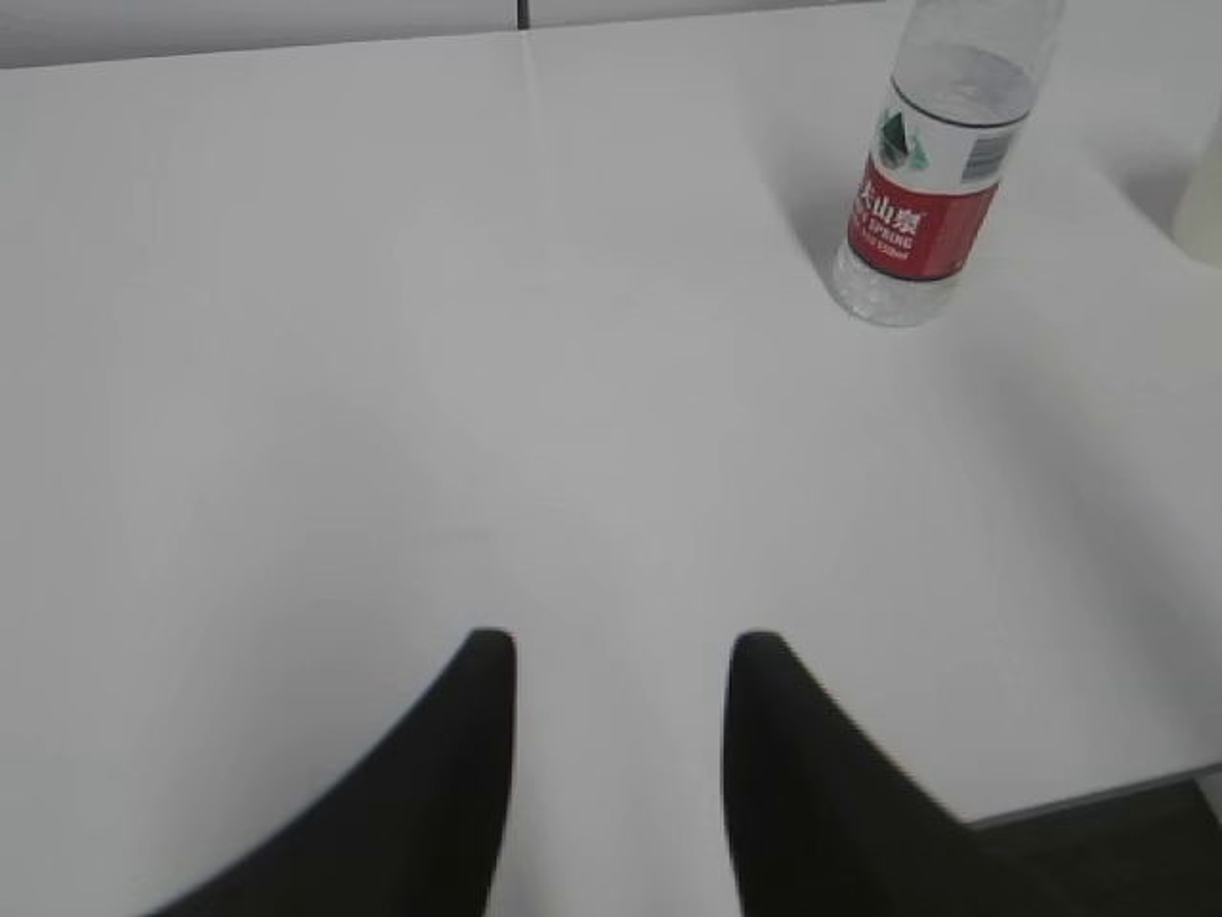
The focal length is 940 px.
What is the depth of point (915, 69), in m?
0.394
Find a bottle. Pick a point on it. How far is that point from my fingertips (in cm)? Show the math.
Where the fingertips would meet: at (628, 675), depth ≈ 12.0 cm
Bottle: at (934, 188), depth ≈ 41.1 cm
Ahead = object depth - fingertip depth = 41.1 - 12.0 = 29.1 cm
Right of the fingertips ≈ 13.9 cm
Down from the fingertips ≈ -13.6 cm
Distance = sqrt(ahead^2 + right^2 + down^2) = sqrt(29.1^2 + 13.9^2 + (-13.6)^2) = 35.0 cm
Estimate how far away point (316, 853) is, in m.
0.072
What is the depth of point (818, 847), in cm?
7.9
